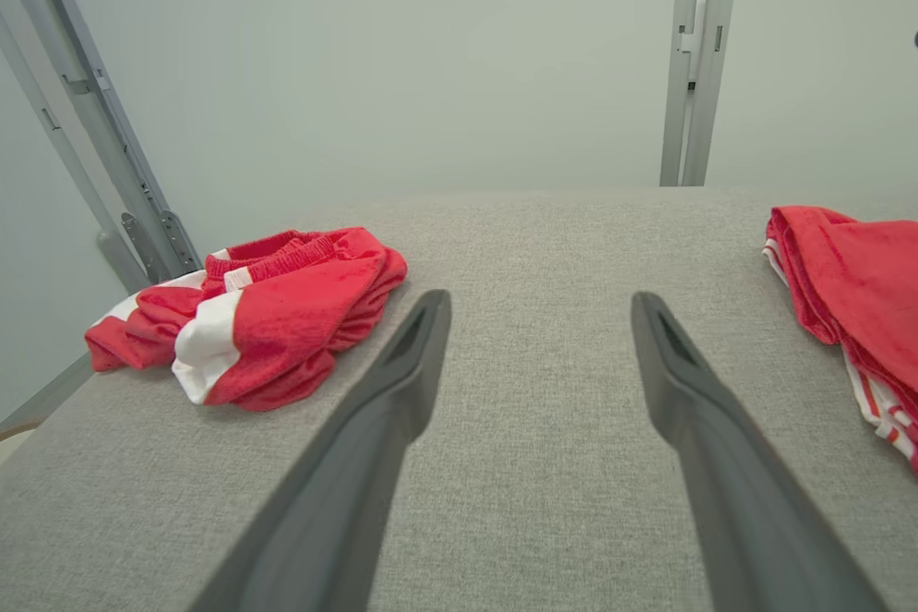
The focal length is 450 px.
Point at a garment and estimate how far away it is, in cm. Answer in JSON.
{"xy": [250, 322], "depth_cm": 23.3}
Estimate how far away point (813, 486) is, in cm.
19.9
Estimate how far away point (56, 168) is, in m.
0.727
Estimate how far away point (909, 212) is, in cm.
39.3
